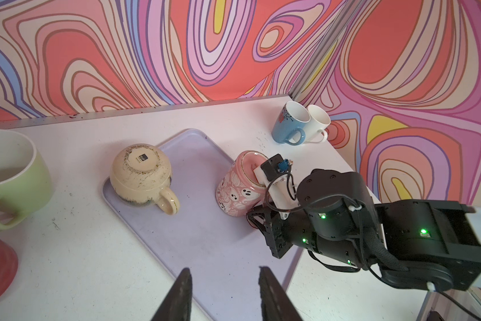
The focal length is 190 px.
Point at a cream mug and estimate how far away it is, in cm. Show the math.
Position in the image: (140, 176)
Endpoints: (140, 205), (155, 147)
Size in pixels = sqrt((155 - 140)^2 + (205 - 147)^2) = 60 px
Actual size: about 9.7 cm
Distance from the camera = focal length * actual size / size in pixels = 190 * 9.7 / 60 = 30.7 cm
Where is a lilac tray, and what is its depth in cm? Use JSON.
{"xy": [204, 240], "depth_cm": 37.0}
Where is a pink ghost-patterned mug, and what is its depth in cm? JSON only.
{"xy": [240, 191], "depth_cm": 35.5}
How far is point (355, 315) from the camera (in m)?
0.397
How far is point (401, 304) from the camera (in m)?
0.447
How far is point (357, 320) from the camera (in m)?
0.392
